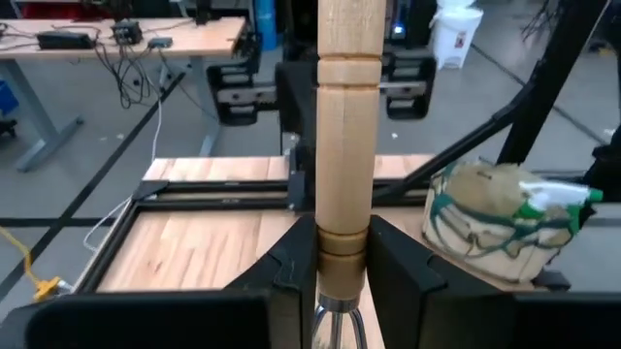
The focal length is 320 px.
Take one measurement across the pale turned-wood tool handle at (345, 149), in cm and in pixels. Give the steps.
True size ≈ 1.6 cm
Endpoints: (317, 149), (374, 150)
Apparent size = √((374 - 317)² + (150 - 149)²) = 57 px
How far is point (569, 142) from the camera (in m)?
2.47
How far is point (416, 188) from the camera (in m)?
0.66
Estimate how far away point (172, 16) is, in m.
2.46
